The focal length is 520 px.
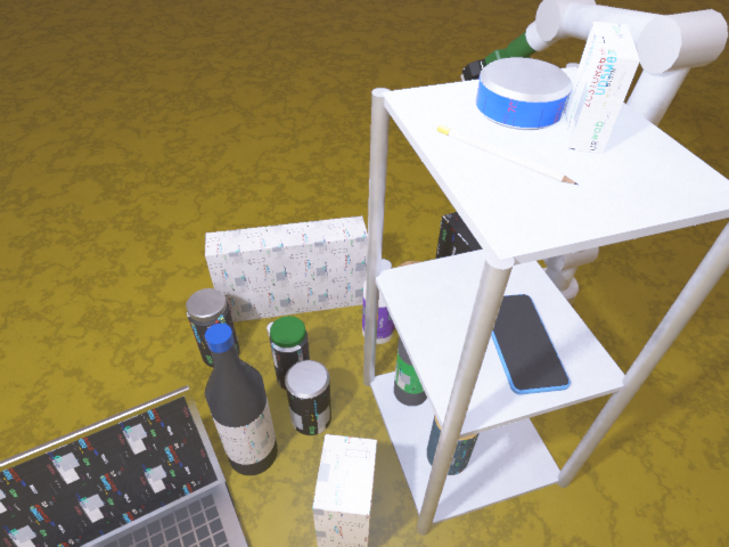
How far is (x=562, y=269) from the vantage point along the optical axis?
37.62 inches

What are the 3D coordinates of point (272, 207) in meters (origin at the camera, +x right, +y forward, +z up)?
(-0.219, 1.241, 0.156)

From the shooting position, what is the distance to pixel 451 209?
4.105 ft

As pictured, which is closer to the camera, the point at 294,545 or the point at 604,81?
the point at 604,81

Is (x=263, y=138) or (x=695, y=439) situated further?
(x=263, y=138)

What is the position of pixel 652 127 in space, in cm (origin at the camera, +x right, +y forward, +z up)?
(27.1, 49.1, 13.8)

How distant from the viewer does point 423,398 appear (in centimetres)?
85.8

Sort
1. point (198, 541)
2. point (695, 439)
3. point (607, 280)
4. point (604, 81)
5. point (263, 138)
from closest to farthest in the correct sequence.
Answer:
point (604, 81) < point (198, 541) < point (695, 439) < point (607, 280) < point (263, 138)

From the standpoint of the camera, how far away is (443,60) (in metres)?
1.834

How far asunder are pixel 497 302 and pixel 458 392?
0.412 ft

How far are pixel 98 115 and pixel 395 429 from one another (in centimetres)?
129.2

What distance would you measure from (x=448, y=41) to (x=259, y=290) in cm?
144.2

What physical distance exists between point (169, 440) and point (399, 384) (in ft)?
1.153

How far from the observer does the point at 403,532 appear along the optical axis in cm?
73.7

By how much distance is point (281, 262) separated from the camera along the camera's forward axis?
2.986 ft

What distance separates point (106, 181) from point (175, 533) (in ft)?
2.996

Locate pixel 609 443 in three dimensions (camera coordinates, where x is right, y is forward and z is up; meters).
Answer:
(0.395, 0.837, -0.274)

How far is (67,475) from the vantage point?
642 millimetres

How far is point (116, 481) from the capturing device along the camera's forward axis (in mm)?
680

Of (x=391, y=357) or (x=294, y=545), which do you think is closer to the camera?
(x=294, y=545)

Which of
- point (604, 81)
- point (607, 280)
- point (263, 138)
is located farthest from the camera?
point (263, 138)

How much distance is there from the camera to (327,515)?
61.0cm

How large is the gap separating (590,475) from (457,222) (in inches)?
17.99
